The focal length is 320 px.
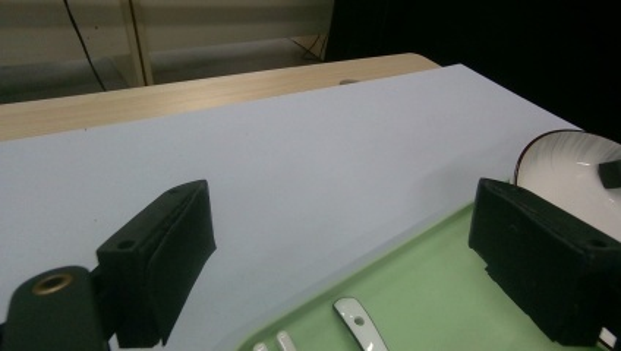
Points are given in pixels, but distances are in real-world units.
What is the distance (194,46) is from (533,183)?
1508 mm

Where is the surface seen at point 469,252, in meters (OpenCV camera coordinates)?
(0.129, 0.063, 0.255)

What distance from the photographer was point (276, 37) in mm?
1707

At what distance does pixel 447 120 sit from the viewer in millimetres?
421

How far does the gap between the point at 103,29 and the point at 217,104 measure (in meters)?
1.110

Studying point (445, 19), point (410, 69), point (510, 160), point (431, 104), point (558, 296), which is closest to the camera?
point (558, 296)

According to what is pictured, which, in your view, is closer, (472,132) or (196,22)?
(472,132)

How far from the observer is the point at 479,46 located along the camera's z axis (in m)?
1.115

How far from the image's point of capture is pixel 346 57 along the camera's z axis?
4.912 ft

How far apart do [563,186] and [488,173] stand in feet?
0.268

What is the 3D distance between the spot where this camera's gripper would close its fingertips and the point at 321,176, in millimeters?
182

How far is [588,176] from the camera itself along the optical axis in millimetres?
276

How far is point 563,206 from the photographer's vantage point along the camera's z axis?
0.262m

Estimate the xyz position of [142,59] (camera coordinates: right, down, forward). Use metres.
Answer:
(-0.700, -0.486, 1.323)

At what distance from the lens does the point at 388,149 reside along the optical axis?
0.346 m

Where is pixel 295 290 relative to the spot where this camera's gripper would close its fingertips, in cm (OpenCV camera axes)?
(-2.0, 7.0, 9.6)

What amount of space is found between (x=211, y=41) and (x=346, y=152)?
55.11 inches

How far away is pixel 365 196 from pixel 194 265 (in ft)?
0.731

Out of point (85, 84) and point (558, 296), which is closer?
point (558, 296)

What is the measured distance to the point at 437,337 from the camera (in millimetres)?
199

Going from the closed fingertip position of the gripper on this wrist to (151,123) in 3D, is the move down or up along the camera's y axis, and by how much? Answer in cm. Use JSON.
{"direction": "up", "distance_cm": 5.7}

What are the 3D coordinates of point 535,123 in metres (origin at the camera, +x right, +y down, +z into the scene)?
(0.335, -0.076, 0.466)

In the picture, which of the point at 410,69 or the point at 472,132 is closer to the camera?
the point at 472,132

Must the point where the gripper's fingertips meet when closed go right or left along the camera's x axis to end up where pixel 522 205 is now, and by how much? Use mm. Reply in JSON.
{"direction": "right", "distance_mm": 42}

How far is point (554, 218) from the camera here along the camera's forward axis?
72 mm

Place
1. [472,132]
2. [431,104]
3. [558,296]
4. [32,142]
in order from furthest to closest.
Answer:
[431,104] > [472,132] > [32,142] > [558,296]

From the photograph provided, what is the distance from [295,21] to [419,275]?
174.4 centimetres
